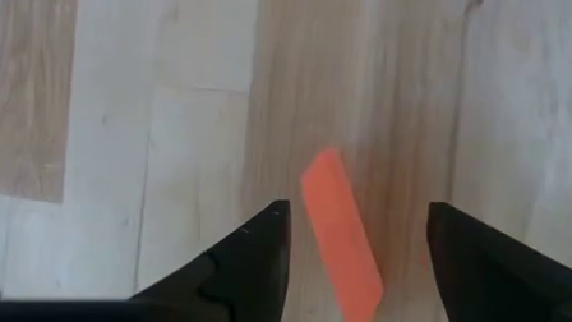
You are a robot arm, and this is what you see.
Input: Camera distance of the orange stick near column 341, row 240? No need to be exact.
Output: 6 in.
Input: Along the viewing direction, how far away is the wooden table near column 550, row 68? No need to be exact.
Output: 5 in.
Input: Order the spot at pixel column 262, row 1 and the spot at pixel column 531, row 211 by distance to the camera: which is closest?
Output: The spot at pixel column 531, row 211.
Input: What's the depth to the spot at pixel column 374, row 78? No need to be exact.
Output: 6 in.
Input: What's the depth of the spot at pixel column 308, row 281 in this frame? No need to be exact.
Output: 6 in.
Input: Compare the depth of the spot at pixel column 365, row 286 and the spot at pixel column 568, row 239. Which is farther?
Output: The spot at pixel column 365, row 286.
